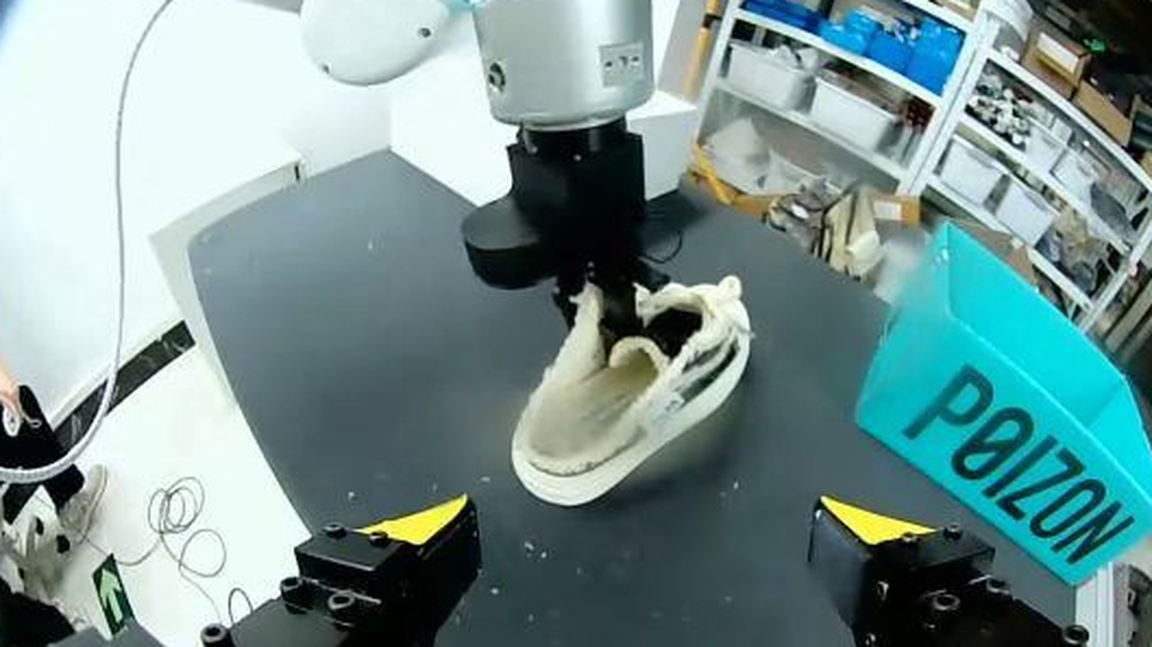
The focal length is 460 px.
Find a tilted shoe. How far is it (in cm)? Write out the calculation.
Location: (615, 406)
Edges: (577, 312), (673, 441)
Size in the image = sqrt((673 - 577)^2 + (441 - 312)^2) = 161 px
Actual size ≈ 11.7 cm
Distance from the camera = focal length * actual size / size in the image = 460 * 11.7 / 161 = 33.4 cm
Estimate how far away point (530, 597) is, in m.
0.254
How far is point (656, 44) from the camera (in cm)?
188.3
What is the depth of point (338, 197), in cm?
50.0
